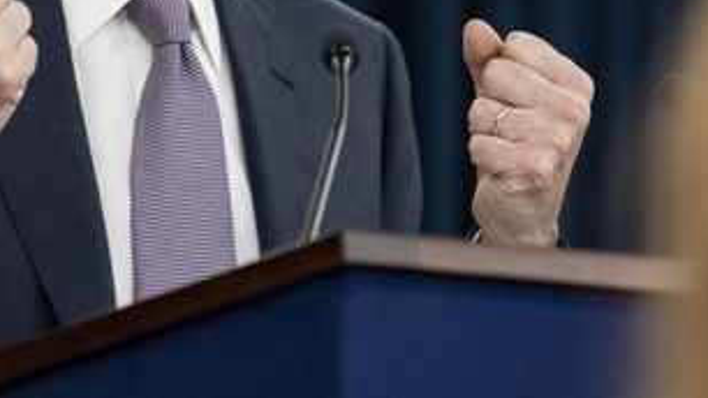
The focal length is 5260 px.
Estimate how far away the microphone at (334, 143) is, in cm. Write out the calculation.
Opposite edges: (342, 34), (316, 240)
True span parallel to the image plane ≈ 22.1 cm
Span in pixels = √((342 - 316)² + (240 - 34)²) = 208 px
Distance = focal length × true span / span in pixels = 5260 × 22.1 / 208 = 558.9 cm
